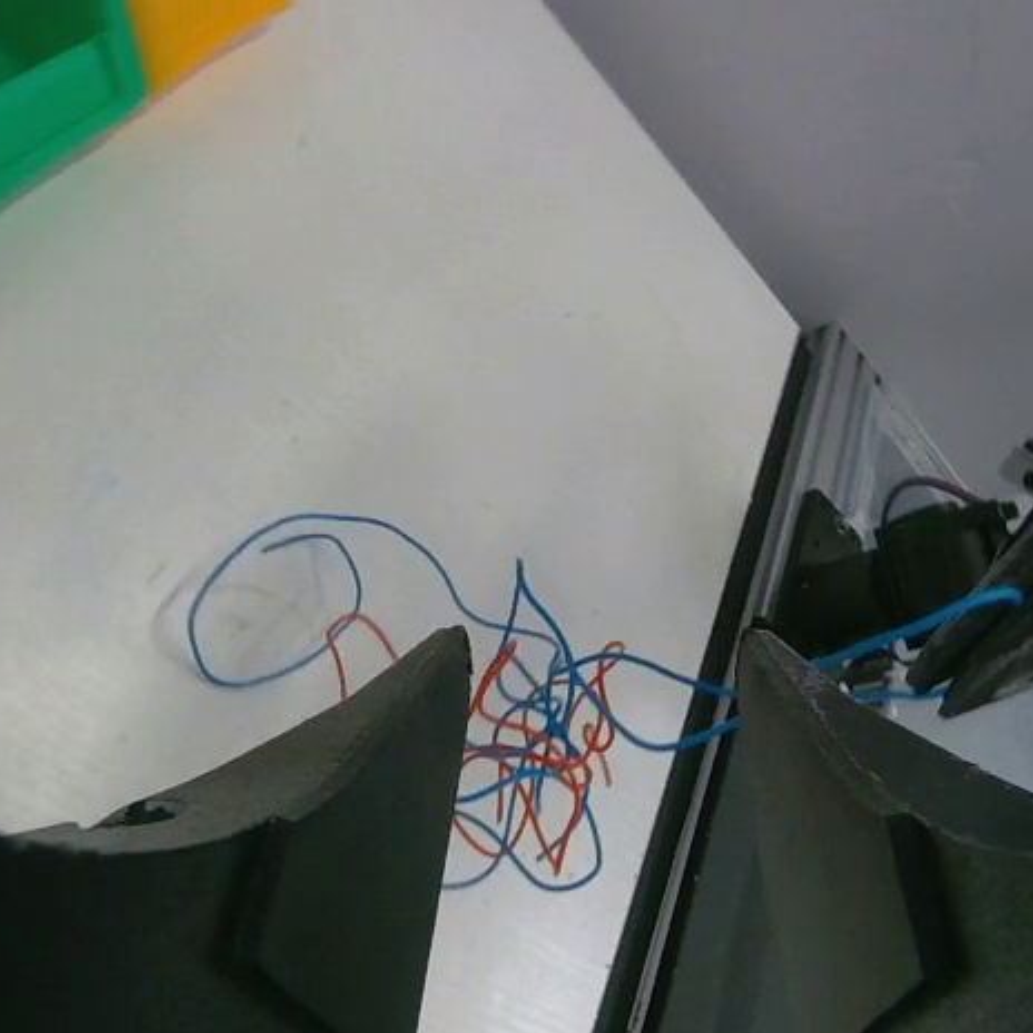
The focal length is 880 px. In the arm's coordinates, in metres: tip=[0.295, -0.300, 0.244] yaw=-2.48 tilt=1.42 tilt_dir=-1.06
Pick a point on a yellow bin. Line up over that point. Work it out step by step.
Yellow bin: pixel (183, 34)
Where the gripper would land: (139, 817)
Offset right in the picture ≈ -0.071 m (measured in the arm's xy plane; from this camera angle, the point appears right of the landing spot)
Offset up in the picture ≈ 0.290 m
Picture right, in the arm's axes = (cos(yaw), sin(yaw)) = (cos(-2.48), sin(-2.48)) = (-0.789, -0.614)
Picture up, in the arm's axes = (-sin(yaw), cos(yaw)) = (0.614, -0.789)
Move = offset right * picture right + offset up * picture up = -0.071 * (-0.789, -0.614) + 0.290 * (0.614, -0.789) = (0.234, -0.185) m
New position = tip + move = (0.295, -0.300) + (0.234, -0.185) = (0.529, -0.485) m
Length of the move = sqrt(0.234^2 + (-0.185)^2) = 0.298 m
Lined up before moving (within 0.02 m)? 0.298 >= 0.02, so no
